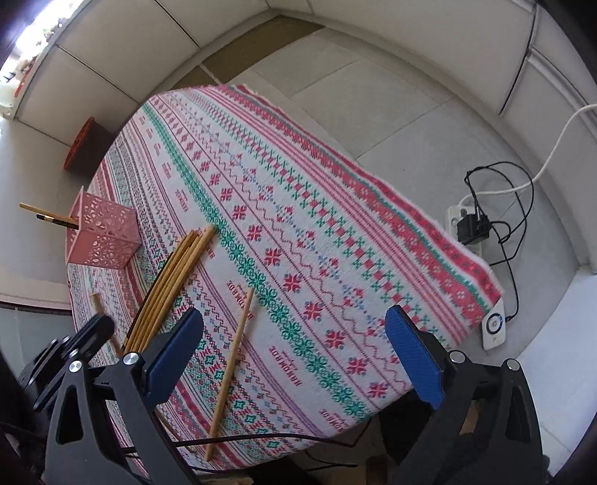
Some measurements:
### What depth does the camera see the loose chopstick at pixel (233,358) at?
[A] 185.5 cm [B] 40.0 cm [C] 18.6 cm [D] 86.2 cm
[C] 18.6 cm

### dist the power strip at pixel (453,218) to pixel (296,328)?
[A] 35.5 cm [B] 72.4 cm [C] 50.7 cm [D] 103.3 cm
[A] 35.5 cm

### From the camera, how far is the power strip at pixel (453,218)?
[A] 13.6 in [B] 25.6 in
[A] 13.6 in

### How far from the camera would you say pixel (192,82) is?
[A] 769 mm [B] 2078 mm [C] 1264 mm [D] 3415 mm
[A] 769 mm

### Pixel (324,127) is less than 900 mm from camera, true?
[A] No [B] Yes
[B] Yes

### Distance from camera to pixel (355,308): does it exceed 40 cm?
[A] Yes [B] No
[B] No

